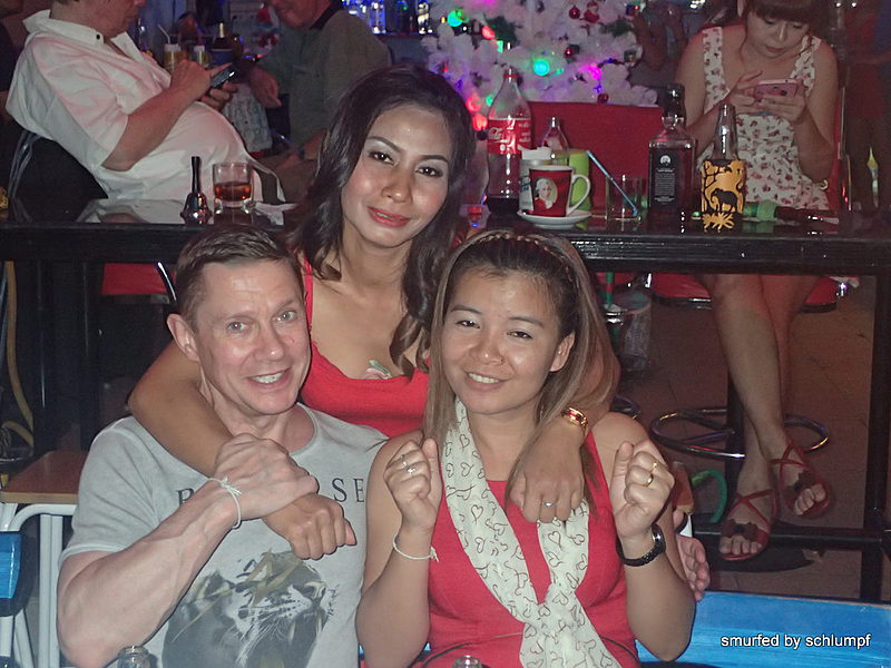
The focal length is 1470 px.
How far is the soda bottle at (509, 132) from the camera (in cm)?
298.0
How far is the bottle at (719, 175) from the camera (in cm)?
275.5
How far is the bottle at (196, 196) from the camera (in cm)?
281.0
